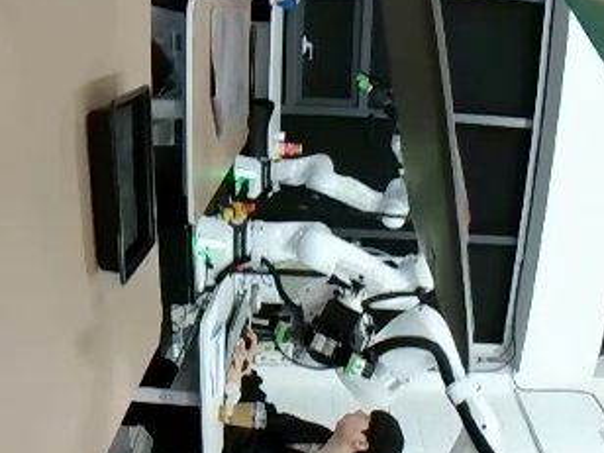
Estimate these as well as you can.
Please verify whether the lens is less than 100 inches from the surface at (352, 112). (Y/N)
N
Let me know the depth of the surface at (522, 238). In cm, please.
488.6 centimeters
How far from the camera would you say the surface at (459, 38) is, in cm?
447.2 centimeters
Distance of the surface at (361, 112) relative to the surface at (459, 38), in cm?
82.2 centimeters
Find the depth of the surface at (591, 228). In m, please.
4.563 meters
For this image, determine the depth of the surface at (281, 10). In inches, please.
162.4 inches
